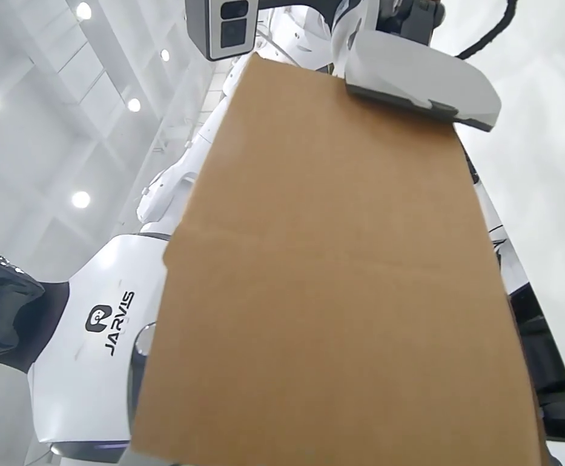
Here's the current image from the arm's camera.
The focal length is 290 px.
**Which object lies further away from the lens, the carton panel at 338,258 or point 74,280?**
point 74,280

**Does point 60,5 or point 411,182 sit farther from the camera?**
point 60,5

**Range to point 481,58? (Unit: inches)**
13.4 in

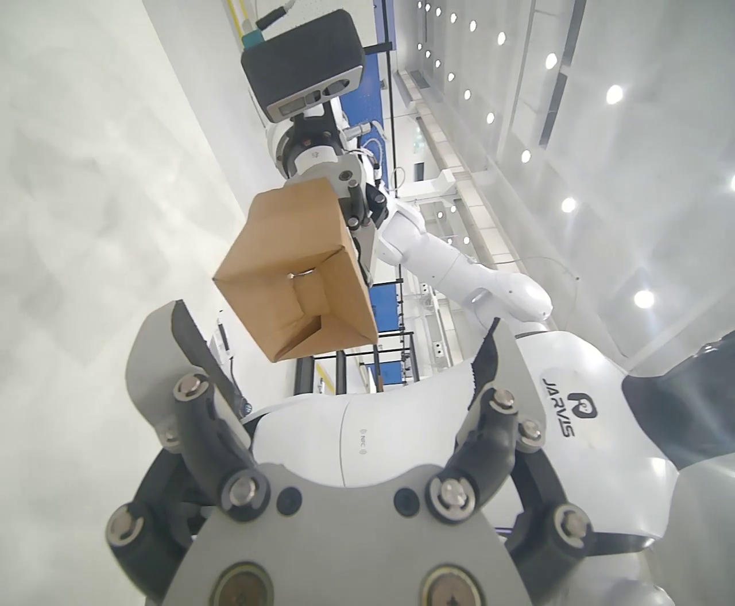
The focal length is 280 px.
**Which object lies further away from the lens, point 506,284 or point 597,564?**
point 506,284

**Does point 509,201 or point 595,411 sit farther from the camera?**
point 509,201

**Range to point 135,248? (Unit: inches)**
12.8 in

